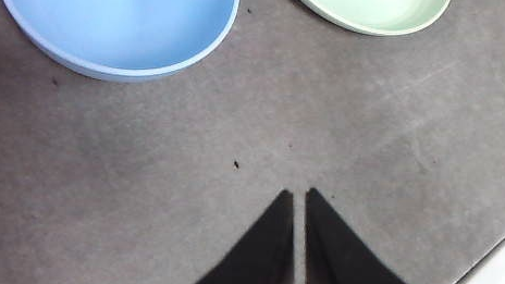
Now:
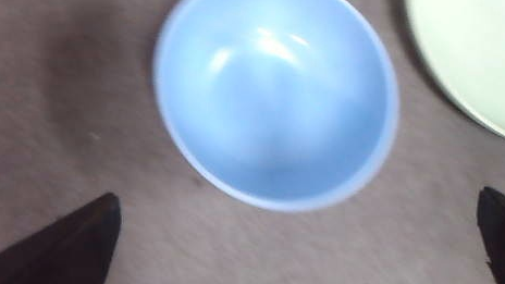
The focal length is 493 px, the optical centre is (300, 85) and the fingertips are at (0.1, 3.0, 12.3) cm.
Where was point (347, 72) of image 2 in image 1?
out of view
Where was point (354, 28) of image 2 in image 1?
out of view
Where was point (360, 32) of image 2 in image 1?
out of view
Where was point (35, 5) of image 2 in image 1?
out of view
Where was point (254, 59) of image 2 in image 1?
out of view
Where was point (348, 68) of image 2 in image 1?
out of view
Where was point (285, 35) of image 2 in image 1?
out of view
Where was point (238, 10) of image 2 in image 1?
out of view
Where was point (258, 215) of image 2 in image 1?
[121, 108]
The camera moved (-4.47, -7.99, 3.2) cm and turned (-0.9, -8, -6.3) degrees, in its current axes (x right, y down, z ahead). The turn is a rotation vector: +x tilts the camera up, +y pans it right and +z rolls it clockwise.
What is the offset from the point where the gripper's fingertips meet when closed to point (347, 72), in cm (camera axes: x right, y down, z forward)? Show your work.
Match in image 1: out of view, so can't triangulate
Depth by eye ≈ 31.2 cm
Right of the camera = (x − centre x) × depth / focal length = (347 − 300) × 31.2 / 493 = 3.0 cm
Down from the camera = (y − centre y) × depth / focal length = (72 − 85) × 31.2 / 493 = -0.8 cm
Offset = (right, down, depth) − fingertips = (3.0, -0.8, 31.2) − (0.1, 3.0, 12.3) = (2.9, -3.8, 18.9) cm
If I closed now, would that point be between the fingertips? no
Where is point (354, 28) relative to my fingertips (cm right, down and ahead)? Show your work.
Match in image 1: out of view, so can't triangulate
Depth by eye ≈ 30.4 cm
Right of the camera = (x − centre x) × depth / focal length = (354 − 300) × 30.4 / 493 = 3.3 cm
Down from the camera = (y − centre y) × depth / focal length = (28 − 85) × 30.4 / 493 = -3.5 cm
Offset = (right, down, depth) − fingertips = (3.3, -3.5, 30.4) − (0.1, 3.0, 12.3) = (3.2, -6.5, 18.1) cm
If I closed now, would that point be between the fingertips? no
